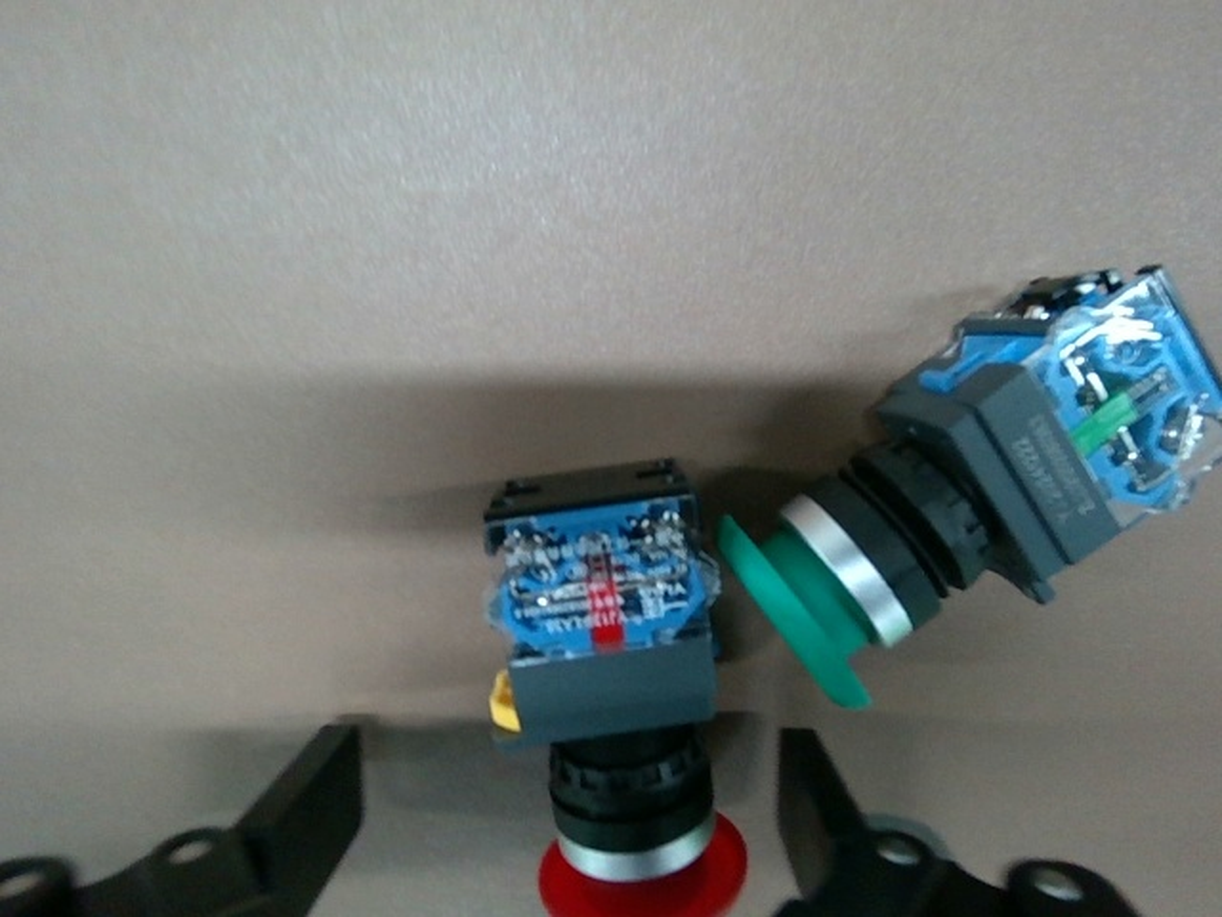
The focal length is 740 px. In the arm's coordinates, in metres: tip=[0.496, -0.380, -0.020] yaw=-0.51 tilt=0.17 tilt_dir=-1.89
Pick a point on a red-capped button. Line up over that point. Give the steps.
Red-capped button: pixel (606, 650)
Where the gripper would land: (570, 746)
Error right in the image: about 0.008 m
Error up in the image: about 0.045 m
Image right, in the arm's axes = (cos(yaw), sin(yaw)) = (cos(-0.51), sin(-0.51)) = (0.873, -0.488)
Image up, in the arm's axes = (-sin(yaw), cos(yaw)) = (0.488, 0.873)
Move = error right * image right + error up * image up = 0.008 * (0.873, -0.488) + 0.045 * (0.488, 0.873) = (0.029, 0.035) m
Target = tip + move = (0.496, -0.380) + (0.029, 0.035) = (0.525, -0.345) m
Distance to move = sqrt(0.029^2 + 0.035^2) = 0.045 m
Already lined up (within 0.02 m)? 0.045 >= 0.02, so no
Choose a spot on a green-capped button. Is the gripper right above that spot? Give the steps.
Green-capped button: pixel (974, 497)
Where the gripper would land: (570, 746)
Error right in the image: about 0.066 m
Error up in the image: about 0.067 m
Image right, in the arm's axes = (cos(yaw), sin(yaw)) = (cos(-0.51), sin(-0.51)) = (0.873, -0.488)
Image up, in the arm's axes = (-sin(yaw), cos(yaw)) = (0.488, 0.873)
Move = error right * image right + error up * image up = 0.066 * (0.873, -0.488) + 0.067 * (0.488, 0.873) = (0.090, 0.026) m
Target = tip + move = (0.496, -0.380) + (0.090, 0.026) = (0.586, -0.354) m
Distance to move = sqrt(0.090^2 + 0.026^2) = 0.094 m
Lined up (within 0.02 m)? 0.094 >= 0.02, so no
